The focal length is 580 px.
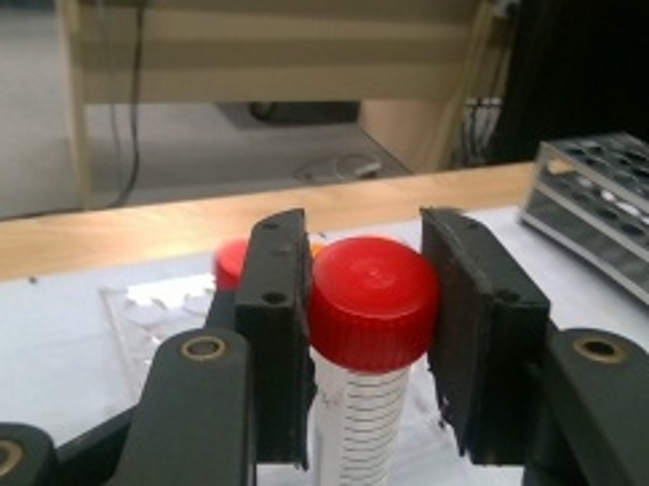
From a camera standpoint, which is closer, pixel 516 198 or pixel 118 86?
pixel 516 198

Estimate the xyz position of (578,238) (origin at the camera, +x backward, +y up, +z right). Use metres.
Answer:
(-0.451, 0.003, 0.194)

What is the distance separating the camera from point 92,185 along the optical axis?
1.733 metres

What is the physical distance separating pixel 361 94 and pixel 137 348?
1624 millimetres

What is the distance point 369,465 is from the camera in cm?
12.0

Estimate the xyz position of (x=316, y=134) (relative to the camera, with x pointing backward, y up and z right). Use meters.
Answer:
(-2.357, 0.436, -0.035)

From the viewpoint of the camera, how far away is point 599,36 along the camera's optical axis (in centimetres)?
133.1

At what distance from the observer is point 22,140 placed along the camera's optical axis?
6.337 feet

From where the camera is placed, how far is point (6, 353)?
296 millimetres

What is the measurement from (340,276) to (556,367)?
0.039 metres

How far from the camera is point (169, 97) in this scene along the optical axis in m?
1.500

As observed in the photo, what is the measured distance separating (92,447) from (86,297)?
297mm

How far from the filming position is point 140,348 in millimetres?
218

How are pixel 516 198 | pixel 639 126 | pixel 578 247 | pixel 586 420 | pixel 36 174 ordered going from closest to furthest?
1. pixel 586 420
2. pixel 578 247
3. pixel 516 198
4. pixel 639 126
5. pixel 36 174

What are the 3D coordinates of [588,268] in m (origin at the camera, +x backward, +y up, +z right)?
(-0.454, -0.020, 0.204)

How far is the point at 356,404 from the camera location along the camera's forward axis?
0.104 metres

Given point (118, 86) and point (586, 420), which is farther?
point (118, 86)

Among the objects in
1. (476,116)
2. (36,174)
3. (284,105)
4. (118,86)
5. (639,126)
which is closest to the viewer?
(639,126)

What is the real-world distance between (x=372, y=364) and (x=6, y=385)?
251 mm

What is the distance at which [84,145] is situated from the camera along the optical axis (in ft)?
4.953

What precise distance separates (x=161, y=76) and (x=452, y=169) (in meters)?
1.019

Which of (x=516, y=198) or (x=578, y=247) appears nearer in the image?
(x=578, y=247)

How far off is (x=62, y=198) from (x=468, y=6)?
1307 millimetres
